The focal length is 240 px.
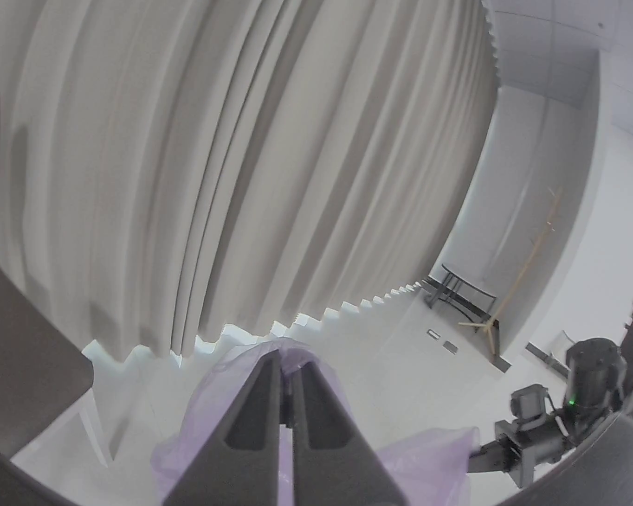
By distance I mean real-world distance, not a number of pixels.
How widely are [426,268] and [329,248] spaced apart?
208.1 cm

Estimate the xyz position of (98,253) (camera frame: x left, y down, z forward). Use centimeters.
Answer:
(57.1, 1.6, 47.7)

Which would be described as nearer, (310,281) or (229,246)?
(229,246)

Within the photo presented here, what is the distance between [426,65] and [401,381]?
1643 mm

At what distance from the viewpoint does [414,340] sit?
5.383 feet

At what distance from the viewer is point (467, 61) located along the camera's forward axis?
4.181 feet

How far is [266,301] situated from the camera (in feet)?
3.19

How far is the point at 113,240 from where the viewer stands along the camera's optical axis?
0.46 m

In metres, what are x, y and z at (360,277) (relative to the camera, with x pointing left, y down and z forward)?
(-0.291, 0.163, 1.599)

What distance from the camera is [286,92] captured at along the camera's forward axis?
59.7 cm

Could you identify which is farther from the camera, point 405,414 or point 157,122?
point 405,414

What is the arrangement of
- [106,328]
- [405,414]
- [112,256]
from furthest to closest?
[405,414], [106,328], [112,256]

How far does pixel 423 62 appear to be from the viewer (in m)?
0.93

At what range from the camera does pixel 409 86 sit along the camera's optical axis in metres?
0.96

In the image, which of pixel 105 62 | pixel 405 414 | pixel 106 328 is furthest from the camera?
pixel 405 414

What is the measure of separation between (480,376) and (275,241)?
1.74 m

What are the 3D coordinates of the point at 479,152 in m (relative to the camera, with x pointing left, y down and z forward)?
(-1.835, -1.050, 2.294)

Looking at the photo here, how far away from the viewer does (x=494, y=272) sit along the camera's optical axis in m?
2.61

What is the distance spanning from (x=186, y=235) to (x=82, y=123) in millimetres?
375

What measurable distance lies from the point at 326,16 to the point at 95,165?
78.1 centimetres

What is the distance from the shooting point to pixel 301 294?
1117 millimetres

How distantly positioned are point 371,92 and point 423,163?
27.68 inches
